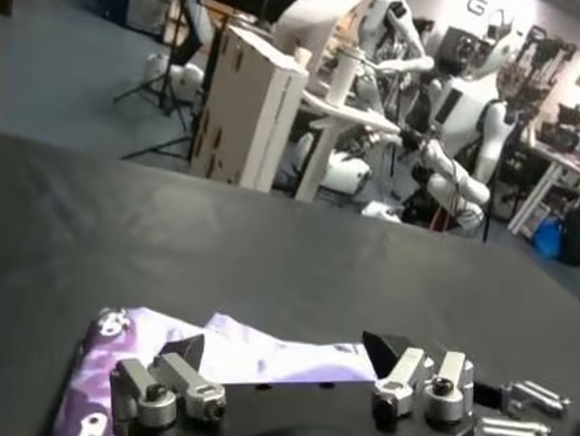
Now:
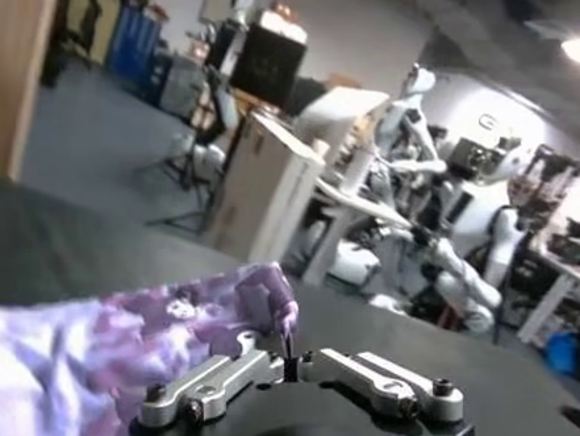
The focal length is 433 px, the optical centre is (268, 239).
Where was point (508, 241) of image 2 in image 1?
[497, 137]
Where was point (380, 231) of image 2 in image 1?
[370, 138]
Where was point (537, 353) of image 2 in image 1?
[526, 243]
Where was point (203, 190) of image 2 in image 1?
[185, 112]
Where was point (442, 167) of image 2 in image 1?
[430, 64]
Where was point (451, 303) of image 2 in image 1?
[443, 203]
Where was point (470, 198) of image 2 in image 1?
[459, 95]
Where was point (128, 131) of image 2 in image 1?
[97, 56]
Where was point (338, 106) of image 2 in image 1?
[318, 6]
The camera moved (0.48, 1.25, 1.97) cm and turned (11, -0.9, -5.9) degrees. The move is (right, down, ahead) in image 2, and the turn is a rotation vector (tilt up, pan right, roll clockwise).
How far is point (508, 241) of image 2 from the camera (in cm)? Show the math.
Match in image 1: (497, 137)
Lens distortion: small
Corrected for the turn = (497, 137) rotated by (-11, 0.9, 5.9) degrees = (506, 245)
Shift in y = 245 - 241 = 4 px, too small to triangulate
Depth by eye: about 185.5 cm
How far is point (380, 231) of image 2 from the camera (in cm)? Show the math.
Match in image 1: (370, 138)
Lens distortion: small
Corrected for the turn = (370, 138) rotated by (-11, 0.9, 5.9) degrees = (380, 234)
Shift in y = 234 - 231 = 3 px, too small to triangulate
Depth by eye: about 233.1 cm
